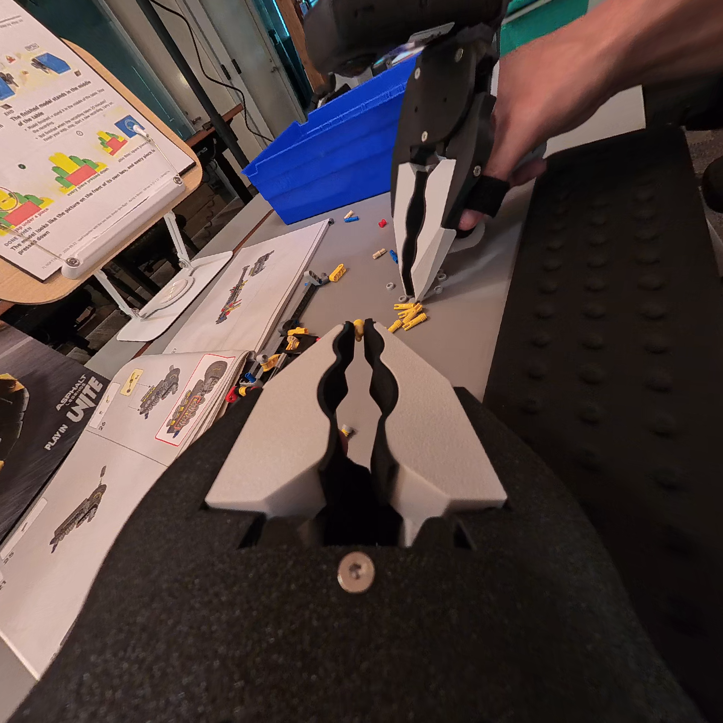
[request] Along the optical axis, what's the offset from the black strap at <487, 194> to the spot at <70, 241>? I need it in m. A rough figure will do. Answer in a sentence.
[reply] The extra depth of the spot at <70, 241> over the black strap at <487, 194> is 0.18 meters.
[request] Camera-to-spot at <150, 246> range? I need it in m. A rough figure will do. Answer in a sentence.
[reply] The scene depth at the spot at <150, 246> is 2.11 meters.
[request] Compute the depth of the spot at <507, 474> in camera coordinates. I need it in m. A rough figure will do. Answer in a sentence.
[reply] The spot at <507, 474> sits 0.07 meters from the camera.
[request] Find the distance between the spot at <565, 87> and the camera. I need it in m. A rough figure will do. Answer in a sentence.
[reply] Looking through the camera, the spot at <565, 87> is about 0.19 meters away.
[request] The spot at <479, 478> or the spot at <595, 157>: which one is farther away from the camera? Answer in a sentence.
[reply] Of the spot at <479, 478> and the spot at <595, 157>, the one sitting further away is the spot at <595, 157>.
